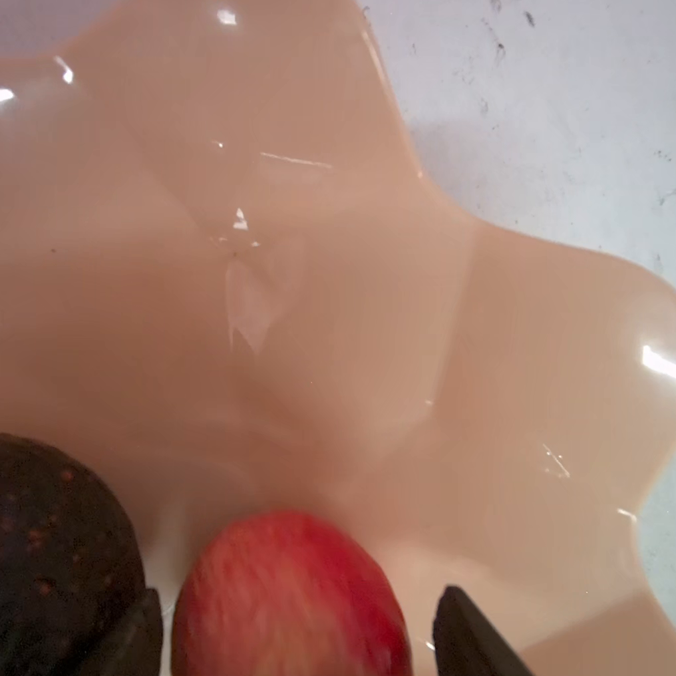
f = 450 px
Q: Of the two upright gridlines in a rule-of-thirds overlay, which one, left or right, is more distant from the wide peach-coloured faceted fruit bowl at (x=488, y=380)?
A: Left.
Q: Which edge of the photo, right or left, is the wide peach-coloured faceted fruit bowl at (x=488, y=380) farther from?
A: Left.
